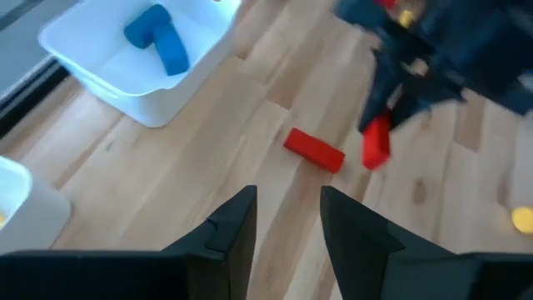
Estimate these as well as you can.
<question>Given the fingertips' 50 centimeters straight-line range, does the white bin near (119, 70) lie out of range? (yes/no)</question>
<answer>no</answer>
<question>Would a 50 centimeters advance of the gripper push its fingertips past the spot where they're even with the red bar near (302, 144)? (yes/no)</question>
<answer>yes</answer>
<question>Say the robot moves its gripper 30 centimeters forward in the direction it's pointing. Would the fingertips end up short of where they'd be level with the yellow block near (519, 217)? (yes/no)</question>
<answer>no</answer>
